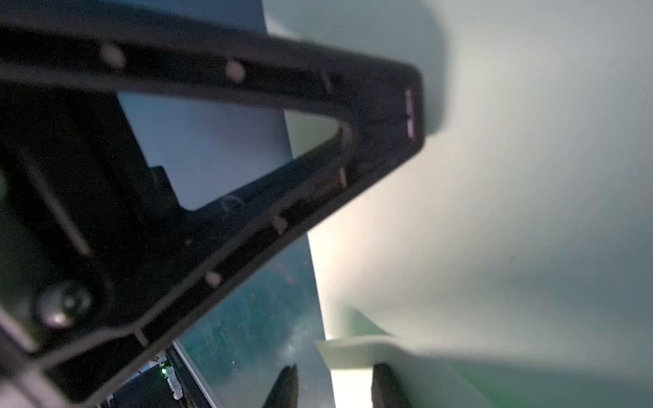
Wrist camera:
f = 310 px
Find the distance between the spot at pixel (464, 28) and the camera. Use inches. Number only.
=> 2.0
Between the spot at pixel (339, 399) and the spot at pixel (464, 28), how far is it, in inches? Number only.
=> 4.4
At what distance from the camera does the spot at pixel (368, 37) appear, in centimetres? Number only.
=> 6.6
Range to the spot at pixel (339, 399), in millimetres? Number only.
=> 110
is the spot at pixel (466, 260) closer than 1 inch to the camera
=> No.
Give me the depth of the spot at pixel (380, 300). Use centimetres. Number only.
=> 8.3
